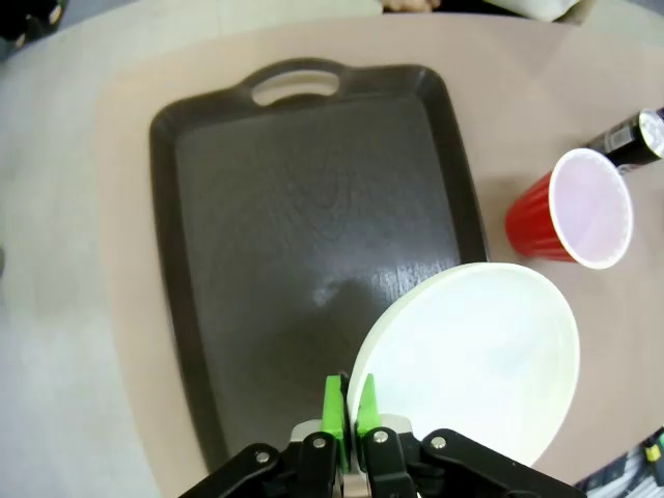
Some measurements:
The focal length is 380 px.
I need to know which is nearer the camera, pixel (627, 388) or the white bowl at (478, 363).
white bowl at (478, 363)
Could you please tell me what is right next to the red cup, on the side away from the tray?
A dark can
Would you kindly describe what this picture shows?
A gripper with green fingertips holds a round white dish by its rim over a table with a dark handled tray, a red cup that is white inside, and a dark can.
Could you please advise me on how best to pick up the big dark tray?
Hold it by the cut-out handle and support the opposite side to keep it level.
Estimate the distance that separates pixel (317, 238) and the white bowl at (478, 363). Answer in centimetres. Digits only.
21.1
